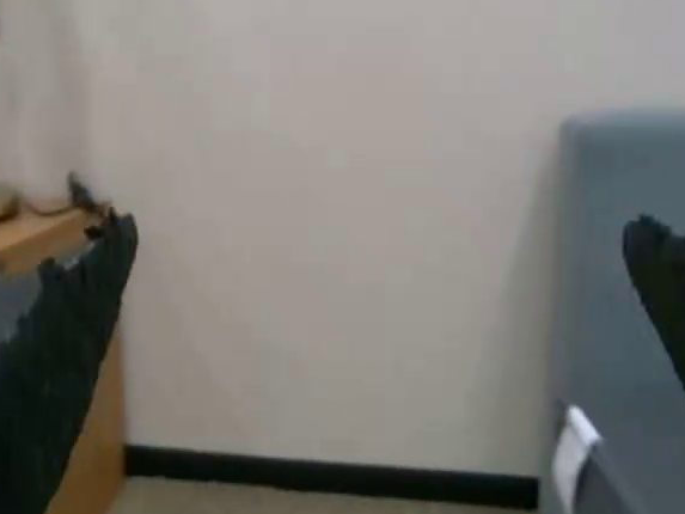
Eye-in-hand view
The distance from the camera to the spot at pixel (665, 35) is 98.5 centimetres.
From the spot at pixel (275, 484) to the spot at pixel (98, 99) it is 66.4 centimetres.
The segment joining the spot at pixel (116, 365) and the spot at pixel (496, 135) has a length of 79.7 centimetres.
